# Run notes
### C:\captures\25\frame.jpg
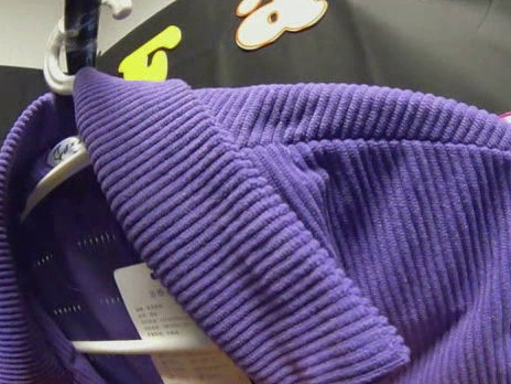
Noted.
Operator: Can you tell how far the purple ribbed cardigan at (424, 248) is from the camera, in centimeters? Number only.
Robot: 9.8
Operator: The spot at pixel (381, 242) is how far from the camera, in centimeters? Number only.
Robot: 10.2
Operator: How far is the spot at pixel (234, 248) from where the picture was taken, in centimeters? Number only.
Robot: 8.7
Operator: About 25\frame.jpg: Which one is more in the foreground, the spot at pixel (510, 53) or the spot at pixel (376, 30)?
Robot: spot at pixel (510, 53)
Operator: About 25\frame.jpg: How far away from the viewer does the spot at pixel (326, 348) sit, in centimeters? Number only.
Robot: 8.2
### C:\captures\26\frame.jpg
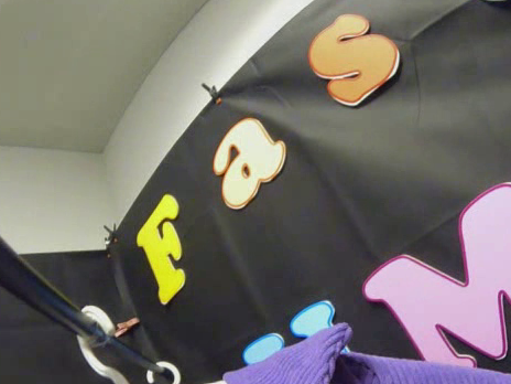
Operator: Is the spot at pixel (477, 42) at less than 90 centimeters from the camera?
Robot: yes
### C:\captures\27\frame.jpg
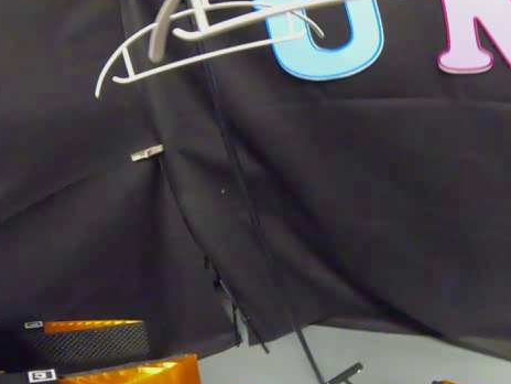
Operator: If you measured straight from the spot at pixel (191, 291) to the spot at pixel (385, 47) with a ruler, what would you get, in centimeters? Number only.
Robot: 103.8
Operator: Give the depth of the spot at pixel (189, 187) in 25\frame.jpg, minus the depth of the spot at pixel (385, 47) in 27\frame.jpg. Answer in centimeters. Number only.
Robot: -54.2
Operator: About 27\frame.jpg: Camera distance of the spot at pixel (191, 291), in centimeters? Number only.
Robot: 119.4
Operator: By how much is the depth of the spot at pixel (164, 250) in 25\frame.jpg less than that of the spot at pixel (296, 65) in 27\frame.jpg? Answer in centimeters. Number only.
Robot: 68.0
